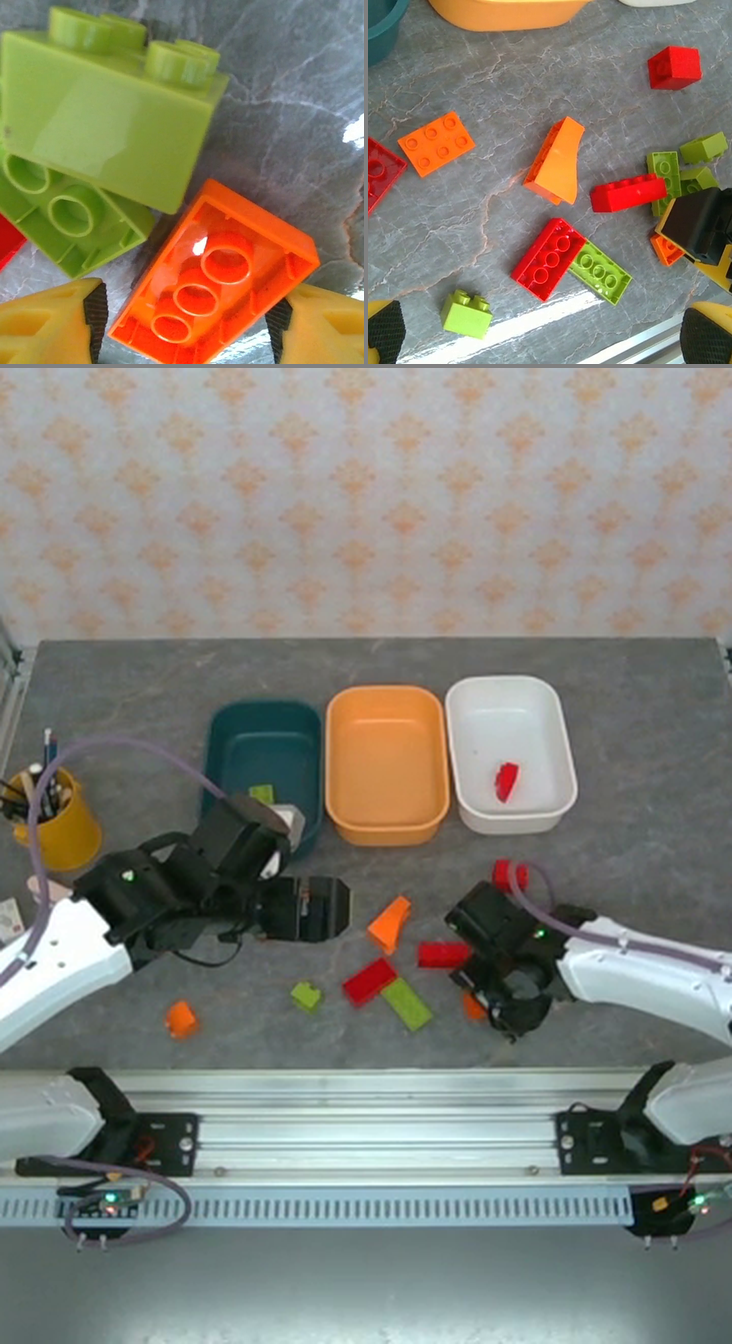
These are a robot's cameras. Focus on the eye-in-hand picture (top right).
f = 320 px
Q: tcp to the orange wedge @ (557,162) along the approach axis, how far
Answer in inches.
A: 7.0 inches
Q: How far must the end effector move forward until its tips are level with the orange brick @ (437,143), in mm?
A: 163 millimeters
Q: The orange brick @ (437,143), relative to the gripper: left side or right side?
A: Left
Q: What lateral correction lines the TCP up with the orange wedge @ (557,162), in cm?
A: Right: 1.1 centimeters
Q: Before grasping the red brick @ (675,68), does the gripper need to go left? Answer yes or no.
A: No
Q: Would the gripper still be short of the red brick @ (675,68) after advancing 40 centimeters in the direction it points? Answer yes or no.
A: No
